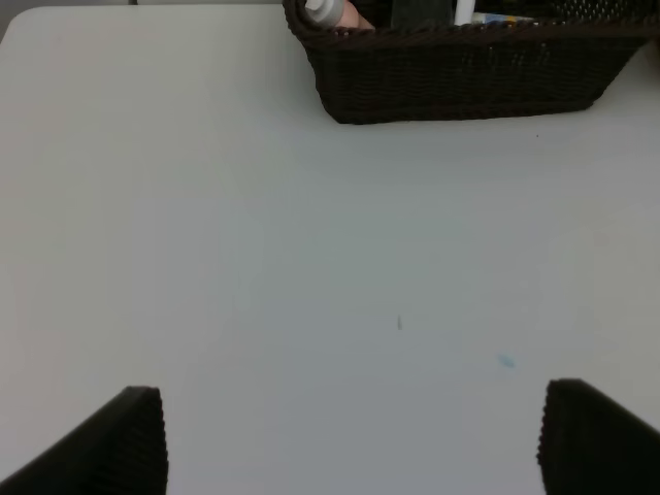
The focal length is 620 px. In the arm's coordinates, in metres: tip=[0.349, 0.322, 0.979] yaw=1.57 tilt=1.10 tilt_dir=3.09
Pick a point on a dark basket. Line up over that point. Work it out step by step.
Dark basket: at (464, 77)
Where the gripper would land: below the image
Gap right in the image ≈ 0.110 m
Gap up in the image ≈ 0.340 m
Image right, in the arm's axes = (cos(yaw), sin(yaw)) = (cos(1.57), sin(1.57)) = (0.001, 1.000)
Image up, in the arm's axes = (-sin(yaw), cos(yaw)) = (-1.000, 0.001)
Move = gap right × image right + gap up × image up = 0.110 × (0.001, 1.000) + 0.340 × (-1.000, 0.001) = (-0.340, 0.110) m
Target = tip + move = (0.349, 0.322) + (-0.340, 0.110) = (0.009, 0.432) m
Length of the move = √((-0.340)² + 0.110²) = 0.357 m
Lined up before moving (within 0.02 m)? 0.357 ≥ 0.02, so no
